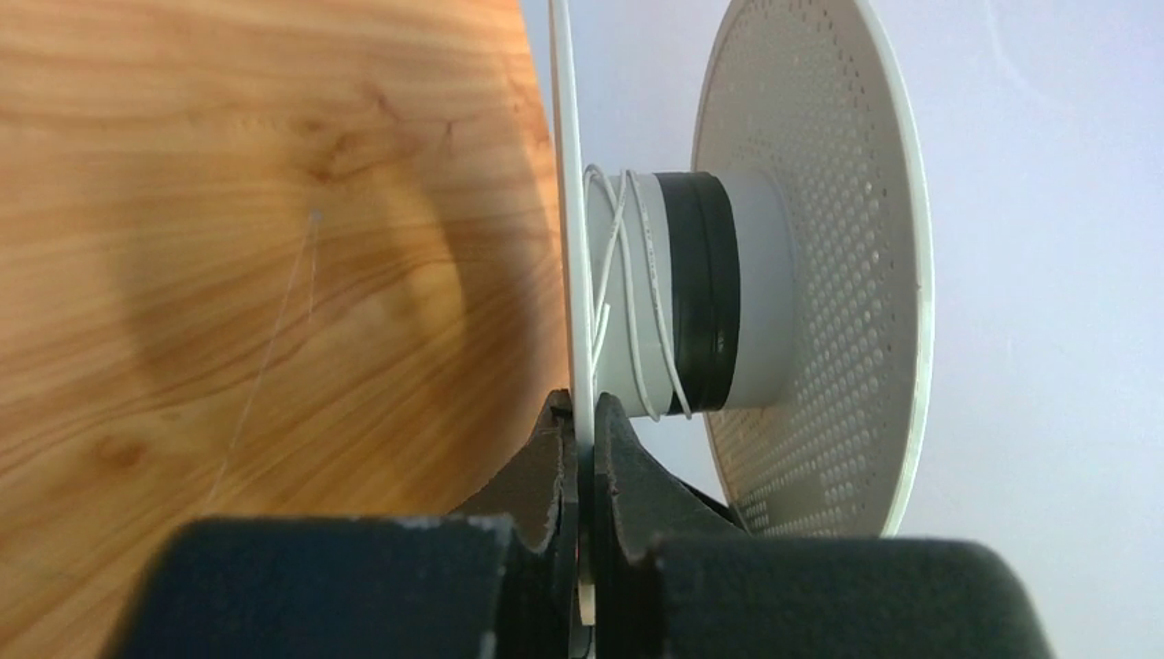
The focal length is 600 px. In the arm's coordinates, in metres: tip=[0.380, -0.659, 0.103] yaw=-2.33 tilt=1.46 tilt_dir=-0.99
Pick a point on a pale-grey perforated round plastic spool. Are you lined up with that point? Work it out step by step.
Pale-grey perforated round plastic spool: at (802, 106)
Going straight down, the gripper lands at: (587, 404)
Offset right in the image: about 0.007 m
Offset up in the image: about 0.081 m
Image right, in the arm's axes = (cos(yaw), sin(yaw)) = (cos(-2.33), sin(-2.33)) = (-0.688, -0.725)
Image up, in the arm's axes = (-sin(yaw), cos(yaw)) = (0.725, -0.688)
Move = offset right * image right + offset up * image up = 0.007 * (-0.688, -0.725) + 0.081 * (0.725, -0.688) = (0.054, -0.061) m
New position = tip + move = (0.380, -0.659) + (0.054, -0.061) = (0.434, -0.720) m
Distance to move = sqrt(0.054^2 + (-0.061)^2) = 0.081 m
Lined up (within 0.02 m)? 0.081 >= 0.02, so no
